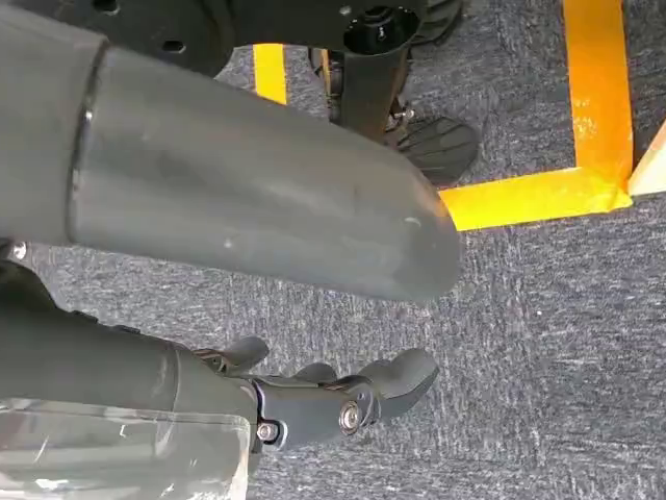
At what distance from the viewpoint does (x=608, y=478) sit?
0.493 m

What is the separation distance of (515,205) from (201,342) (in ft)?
1.739

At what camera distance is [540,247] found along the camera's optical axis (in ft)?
1.756

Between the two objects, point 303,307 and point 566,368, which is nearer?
point 566,368

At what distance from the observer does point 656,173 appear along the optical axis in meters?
0.404

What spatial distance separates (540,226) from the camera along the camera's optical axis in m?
0.536

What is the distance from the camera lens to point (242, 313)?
0.717 meters

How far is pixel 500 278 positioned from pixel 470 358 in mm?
105

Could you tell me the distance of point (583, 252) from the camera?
1.693 ft

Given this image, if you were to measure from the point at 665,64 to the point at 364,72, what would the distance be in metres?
0.374

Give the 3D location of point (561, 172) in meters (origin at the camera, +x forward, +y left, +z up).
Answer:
(0.529, -0.263, 0.090)

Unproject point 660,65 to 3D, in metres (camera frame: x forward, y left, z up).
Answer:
(0.493, -0.350, 0.198)

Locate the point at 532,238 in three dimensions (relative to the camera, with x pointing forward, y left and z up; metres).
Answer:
(0.539, -0.235, 0.014)

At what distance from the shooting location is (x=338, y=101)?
0.381 m

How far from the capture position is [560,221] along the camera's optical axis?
20.76 inches

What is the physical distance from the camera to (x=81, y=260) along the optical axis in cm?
90.2

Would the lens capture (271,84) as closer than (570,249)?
No

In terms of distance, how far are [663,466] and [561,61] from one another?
45.5cm

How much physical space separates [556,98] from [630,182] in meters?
0.133

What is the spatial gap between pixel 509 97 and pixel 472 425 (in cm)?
40.4

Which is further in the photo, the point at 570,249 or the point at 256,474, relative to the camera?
the point at 256,474
